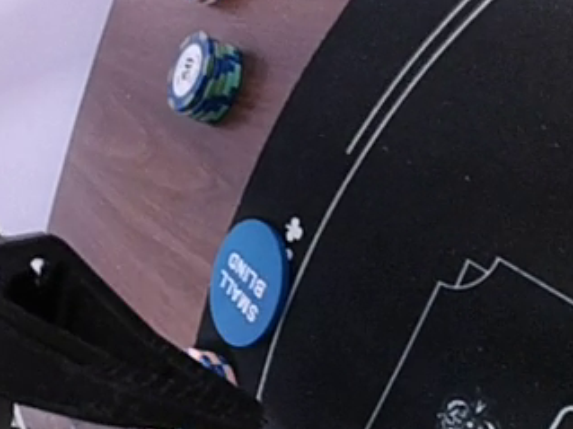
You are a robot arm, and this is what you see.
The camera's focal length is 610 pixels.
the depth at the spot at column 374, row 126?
about 195 millimetres

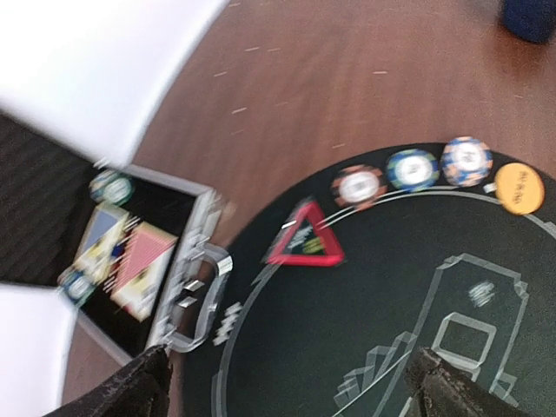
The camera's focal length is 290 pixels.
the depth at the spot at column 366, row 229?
about 248 millimetres

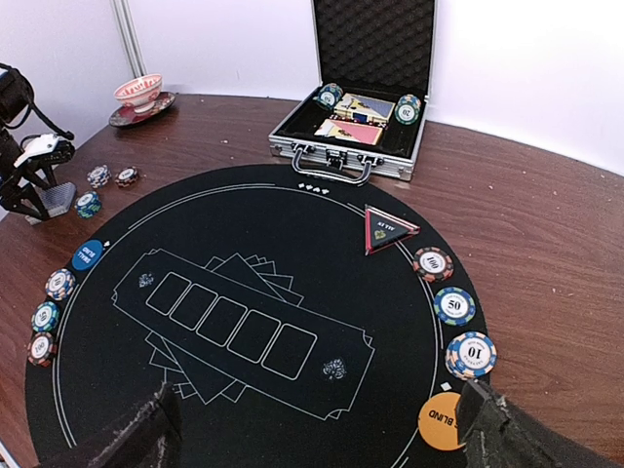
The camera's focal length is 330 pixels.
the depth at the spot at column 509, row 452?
about 61 millimetres

